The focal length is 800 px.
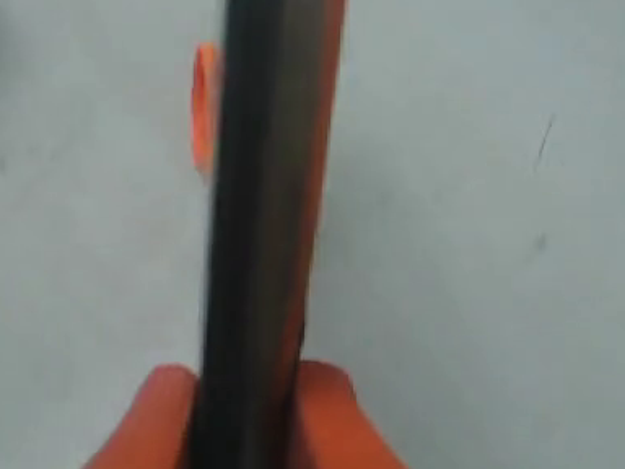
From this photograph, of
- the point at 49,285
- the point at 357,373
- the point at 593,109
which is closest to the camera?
the point at 49,285

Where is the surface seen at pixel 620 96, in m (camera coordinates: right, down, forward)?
(0.161, -0.072, 0.436)

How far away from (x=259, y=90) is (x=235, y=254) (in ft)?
0.064

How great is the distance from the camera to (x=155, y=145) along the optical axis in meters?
0.355

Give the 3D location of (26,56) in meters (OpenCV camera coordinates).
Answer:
(-0.126, -0.079, 0.345)

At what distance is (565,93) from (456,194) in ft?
0.280

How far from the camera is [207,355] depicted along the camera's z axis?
0.318 ft

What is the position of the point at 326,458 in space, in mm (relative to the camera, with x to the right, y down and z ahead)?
(1, 25, 90)

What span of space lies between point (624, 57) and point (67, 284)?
0.311m

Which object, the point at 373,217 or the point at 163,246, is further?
the point at 373,217

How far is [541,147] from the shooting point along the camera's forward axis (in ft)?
1.365

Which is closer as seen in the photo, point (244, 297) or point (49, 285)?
point (244, 297)

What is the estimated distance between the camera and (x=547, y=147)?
1.368ft

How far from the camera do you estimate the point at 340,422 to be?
98 mm

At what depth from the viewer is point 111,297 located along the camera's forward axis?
0.339 m

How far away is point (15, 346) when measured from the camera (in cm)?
32.4

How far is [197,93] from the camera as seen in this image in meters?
0.360

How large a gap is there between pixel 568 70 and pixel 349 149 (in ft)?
0.431

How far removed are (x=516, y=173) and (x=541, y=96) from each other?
0.044m

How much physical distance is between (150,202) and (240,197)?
0.271 metres

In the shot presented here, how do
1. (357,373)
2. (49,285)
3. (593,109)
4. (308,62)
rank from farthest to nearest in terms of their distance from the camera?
(593,109)
(357,373)
(49,285)
(308,62)

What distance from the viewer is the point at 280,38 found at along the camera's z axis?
0.257ft
